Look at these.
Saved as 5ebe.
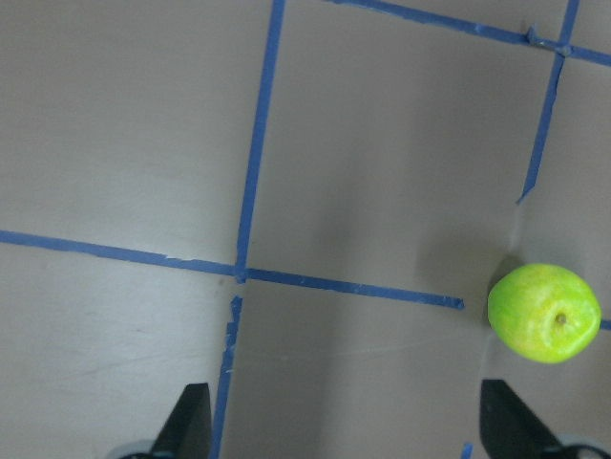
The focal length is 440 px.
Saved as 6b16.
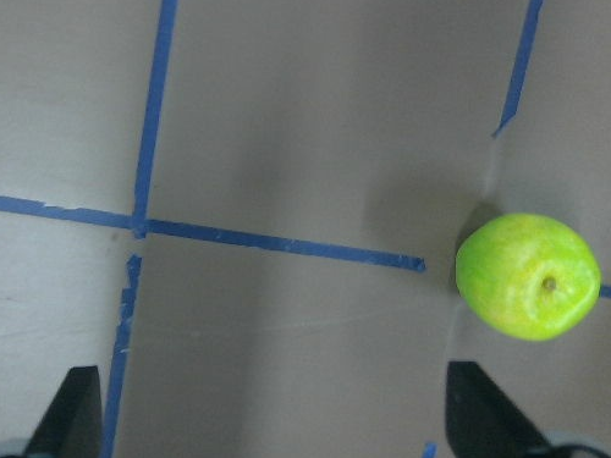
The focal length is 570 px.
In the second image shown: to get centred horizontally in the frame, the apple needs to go left.
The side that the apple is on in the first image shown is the right.
